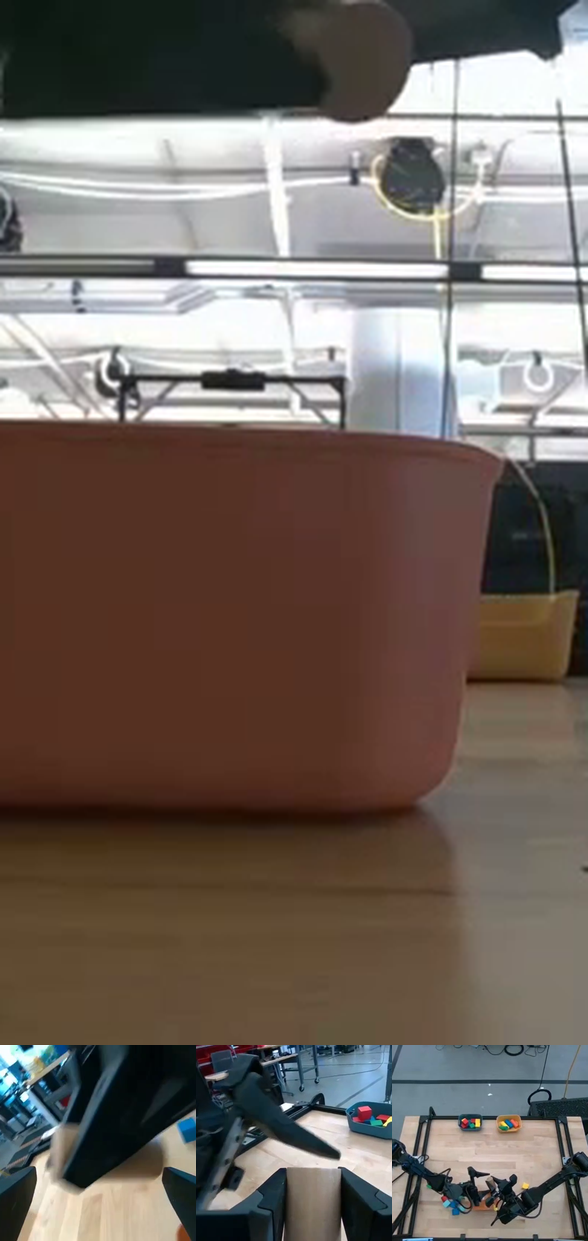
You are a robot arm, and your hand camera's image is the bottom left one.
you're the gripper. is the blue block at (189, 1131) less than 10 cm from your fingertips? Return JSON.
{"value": false}

